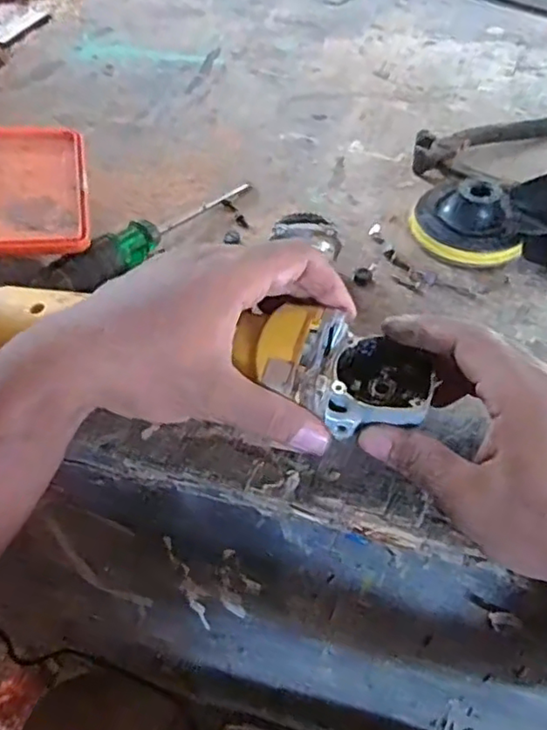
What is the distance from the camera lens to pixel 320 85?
2.171 ft

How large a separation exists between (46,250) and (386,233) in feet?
0.824

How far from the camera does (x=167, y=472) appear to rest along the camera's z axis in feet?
1.141

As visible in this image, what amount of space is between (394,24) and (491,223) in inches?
15.90

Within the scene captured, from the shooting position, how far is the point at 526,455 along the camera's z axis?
0.868 feet

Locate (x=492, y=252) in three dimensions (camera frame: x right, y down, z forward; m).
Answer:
(0.164, -0.080, 0.464)

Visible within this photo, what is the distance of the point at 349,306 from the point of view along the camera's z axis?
33.9 centimetres

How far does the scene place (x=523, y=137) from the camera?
22.43 inches

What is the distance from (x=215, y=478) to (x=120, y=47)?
23.78 inches

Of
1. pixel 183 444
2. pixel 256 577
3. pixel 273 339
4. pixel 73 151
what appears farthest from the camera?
pixel 73 151

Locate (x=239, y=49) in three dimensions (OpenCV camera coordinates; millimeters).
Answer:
(-38, -346, 723)

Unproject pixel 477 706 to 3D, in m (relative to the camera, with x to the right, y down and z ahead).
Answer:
(0.184, 0.309, 0.507)

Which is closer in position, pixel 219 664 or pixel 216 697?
pixel 219 664

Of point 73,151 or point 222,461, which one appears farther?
point 73,151

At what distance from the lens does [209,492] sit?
1.127 feet

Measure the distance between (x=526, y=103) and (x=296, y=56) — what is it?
0.250 m

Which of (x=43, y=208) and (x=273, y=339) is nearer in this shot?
(x=273, y=339)

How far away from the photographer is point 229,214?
50.7 cm

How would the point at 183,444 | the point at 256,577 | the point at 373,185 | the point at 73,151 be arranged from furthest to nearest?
the point at 373,185, the point at 73,151, the point at 256,577, the point at 183,444

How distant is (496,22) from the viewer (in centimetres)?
75.3

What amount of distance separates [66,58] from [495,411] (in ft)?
2.127

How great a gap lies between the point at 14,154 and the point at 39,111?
0.593 feet

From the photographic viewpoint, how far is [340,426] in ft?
1.040
